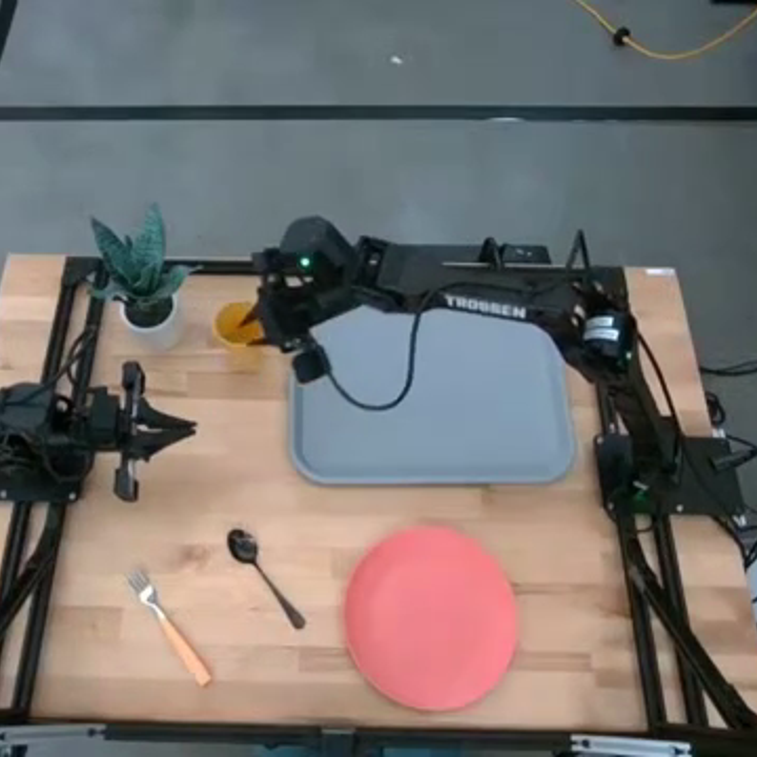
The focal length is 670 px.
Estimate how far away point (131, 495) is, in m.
0.829
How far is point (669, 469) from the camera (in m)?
0.909
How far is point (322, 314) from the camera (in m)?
0.842
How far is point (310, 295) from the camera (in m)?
0.845
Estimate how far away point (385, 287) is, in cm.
76.2
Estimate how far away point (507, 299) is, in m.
0.731
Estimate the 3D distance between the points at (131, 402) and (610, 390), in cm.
61.2
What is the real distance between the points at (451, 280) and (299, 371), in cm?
23.3
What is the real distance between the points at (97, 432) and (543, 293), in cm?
54.3
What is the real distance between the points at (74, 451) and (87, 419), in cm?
4.4
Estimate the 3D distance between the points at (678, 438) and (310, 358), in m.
0.520
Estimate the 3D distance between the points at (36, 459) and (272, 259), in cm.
42.3
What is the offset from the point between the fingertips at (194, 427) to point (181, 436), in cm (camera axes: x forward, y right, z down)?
-0.7, -1.5, 1.1
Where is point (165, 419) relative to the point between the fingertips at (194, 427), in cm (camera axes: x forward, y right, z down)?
-0.9, -3.7, -1.2
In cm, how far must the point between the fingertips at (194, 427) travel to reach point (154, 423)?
5.4
